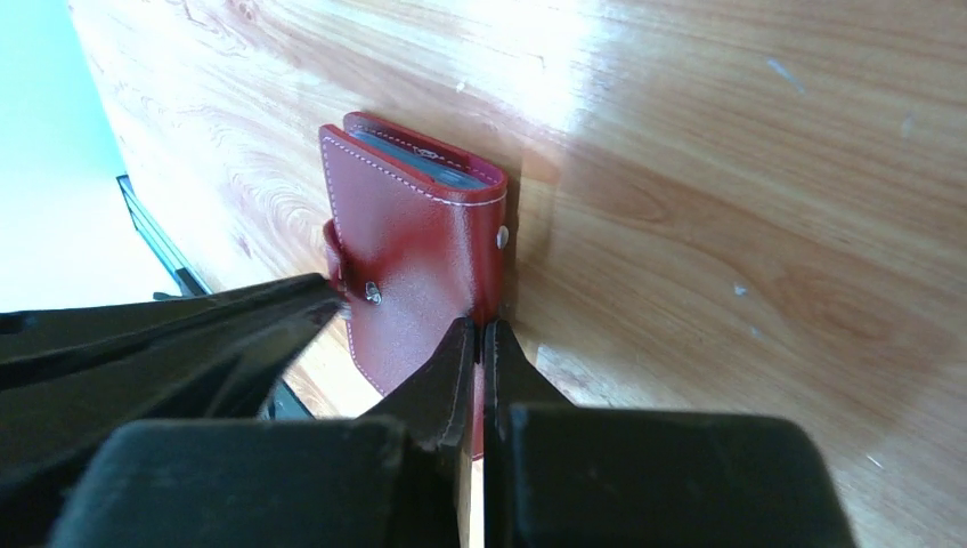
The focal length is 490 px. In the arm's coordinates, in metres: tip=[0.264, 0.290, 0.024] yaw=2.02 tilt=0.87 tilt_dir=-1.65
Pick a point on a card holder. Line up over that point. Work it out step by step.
Card holder: at (406, 241)
Where the gripper would land: (487, 314)
Gap right in the image ~ -0.015 m
Gap up in the image ~ 0.027 m
Image right, in the arm's axes = (cos(yaw), sin(yaw)) = (cos(2.02), sin(2.02)) = (-0.434, 0.901)
Image up, in the arm's axes = (-sin(yaw), cos(yaw)) = (-0.901, -0.434)
Move = gap right * image right + gap up * image up = -0.015 * (-0.434, 0.901) + 0.027 * (-0.901, -0.434) = (-0.018, -0.025) m
Goal = tip + move = (0.264, 0.290) + (-0.018, -0.025) = (0.246, 0.265) m
Distance to move = sqrt((-0.018)**2 + (-0.025)**2) = 0.031 m
Lined up before the move (within 0.02 m)? 0.031 >= 0.02, so no
